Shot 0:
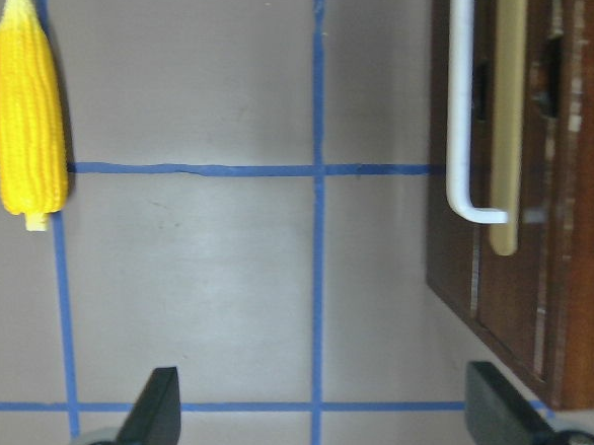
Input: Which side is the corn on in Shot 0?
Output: left
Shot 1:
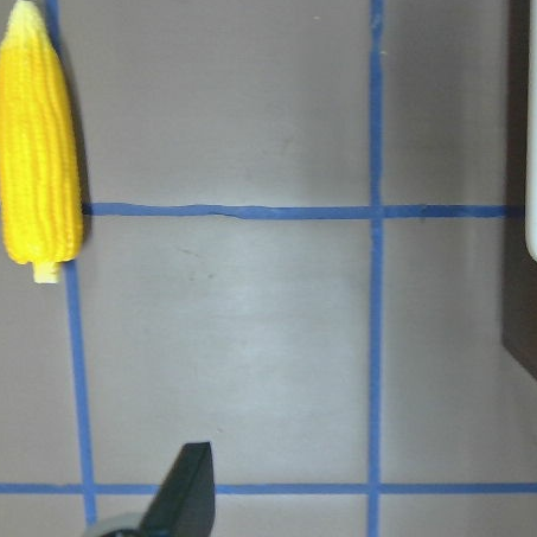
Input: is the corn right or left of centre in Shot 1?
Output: left
